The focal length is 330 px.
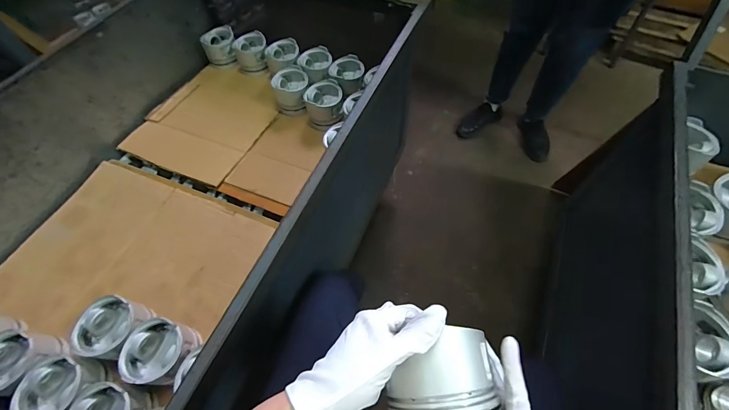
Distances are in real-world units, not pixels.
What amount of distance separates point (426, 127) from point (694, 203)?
0.978m

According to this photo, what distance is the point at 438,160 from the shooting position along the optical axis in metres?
1.383

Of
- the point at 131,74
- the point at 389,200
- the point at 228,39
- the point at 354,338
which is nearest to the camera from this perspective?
the point at 354,338

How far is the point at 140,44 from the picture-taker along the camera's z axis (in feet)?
3.002

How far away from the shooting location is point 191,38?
3.395 feet

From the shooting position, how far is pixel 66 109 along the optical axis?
789mm

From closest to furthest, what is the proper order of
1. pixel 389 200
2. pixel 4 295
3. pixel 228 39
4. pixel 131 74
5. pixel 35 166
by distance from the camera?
1. pixel 4 295
2. pixel 35 166
3. pixel 131 74
4. pixel 228 39
5. pixel 389 200

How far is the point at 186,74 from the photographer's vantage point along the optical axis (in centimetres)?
106.4

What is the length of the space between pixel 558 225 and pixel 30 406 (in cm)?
119.2

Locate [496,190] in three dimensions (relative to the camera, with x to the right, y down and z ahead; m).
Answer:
(0.516, -0.055, 1.294)

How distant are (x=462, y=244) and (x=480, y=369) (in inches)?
37.06

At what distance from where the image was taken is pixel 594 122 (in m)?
1.484

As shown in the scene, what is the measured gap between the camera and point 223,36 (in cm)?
106.5

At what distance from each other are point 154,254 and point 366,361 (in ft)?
2.257

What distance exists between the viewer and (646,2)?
57.97 inches

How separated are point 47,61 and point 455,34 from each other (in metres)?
1.459

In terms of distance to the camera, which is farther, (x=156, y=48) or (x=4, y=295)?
(x=156, y=48)

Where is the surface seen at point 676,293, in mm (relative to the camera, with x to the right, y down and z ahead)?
(395, 112, 420)

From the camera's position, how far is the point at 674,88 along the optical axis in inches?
23.74

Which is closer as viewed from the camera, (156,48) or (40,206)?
(40,206)

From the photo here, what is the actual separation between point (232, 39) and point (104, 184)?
57.2cm

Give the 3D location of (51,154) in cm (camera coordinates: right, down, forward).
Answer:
(-76.4, -12.4, 80.9)
